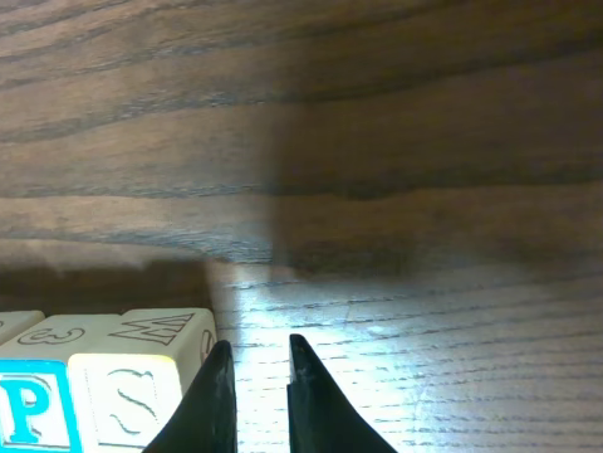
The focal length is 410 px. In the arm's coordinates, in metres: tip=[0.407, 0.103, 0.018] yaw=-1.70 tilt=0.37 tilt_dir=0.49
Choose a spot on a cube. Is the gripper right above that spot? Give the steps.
Cube: pixel (133, 371)
Where the gripper would land: (268, 330)
Error right in the picture ≈ -0.029 m
Error up in the picture ≈ -0.002 m
Picture right, in the arm's axes = (cos(yaw), sin(yaw)) = (cos(-1.70), sin(-1.70)) = (-0.129, -0.992)
Picture up, in the arm's axes = (-sin(yaw), cos(yaw)) = (0.992, -0.129)
Move = error right × picture right + error up × picture up = -0.029 × (-0.129, -0.992) + (-0.002) × (0.992, -0.129) = (0.002, 0.029) m
New position = tip + move = (0.407, 0.103) + (0.002, 0.029) = (0.409, 0.132) m
Distance to move = √(0.002² + 0.029²) = 0.029 m
Lined up (within 0.02 m)? 0.029 ≥ 0.02, so no
